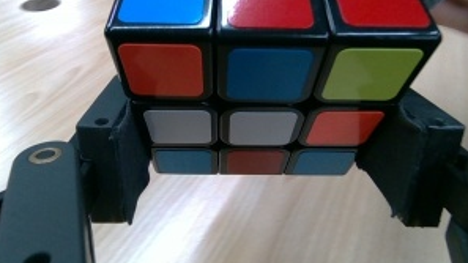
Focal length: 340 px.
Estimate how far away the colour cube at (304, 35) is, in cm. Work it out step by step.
Real span: about 6.2 cm
Endpoints: (106, 35), (438, 35)
Span in the image = 438 - 106 = 332 px
Depth = focal length * real span / span in the image = 340 * 6.2 / 332 = 6.3 cm
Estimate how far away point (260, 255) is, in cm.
18.8
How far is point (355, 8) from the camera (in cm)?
6.6
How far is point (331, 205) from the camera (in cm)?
21.6
